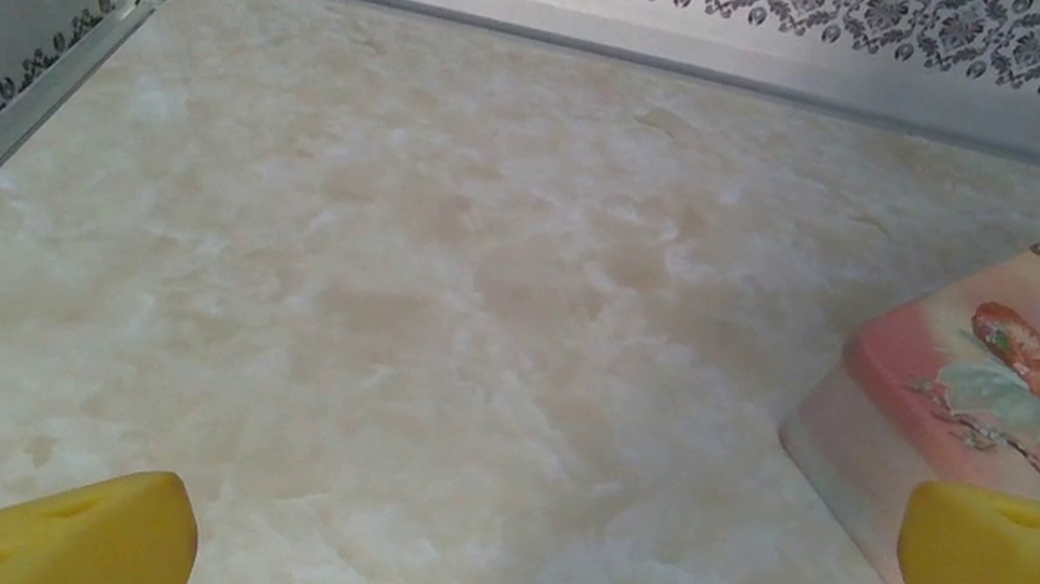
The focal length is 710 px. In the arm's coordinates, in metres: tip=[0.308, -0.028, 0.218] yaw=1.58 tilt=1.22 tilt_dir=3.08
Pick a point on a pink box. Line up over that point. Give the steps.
Pink box: pixel (993, 384)
Where the gripper would land: below the image
Gap right in the image ≈ 0.206 m
Gap up in the image ≈ 0.121 m
Image right, in the arm's axes = (cos(yaw), sin(yaw)) = (cos(1.58), sin(1.58)) = (-0.009, 1.000)
Image up, in the arm's axes = (-sin(yaw), cos(yaw)) = (-1.000, -0.009)
Move = gap right * image right + gap up * image up = 0.206 * (-0.009, 1.000) + 0.121 * (-1.000, -0.009) = (-0.123, 0.205) m
Target = tip + move = (0.308, -0.028) + (-0.123, 0.205) = (0.185, 0.177) m
Length of the move = sqrt((-0.123)^2 + 0.205^2) = 0.239 m
Lined up already (within 0.02 m)? 0.239 >= 0.02, so no
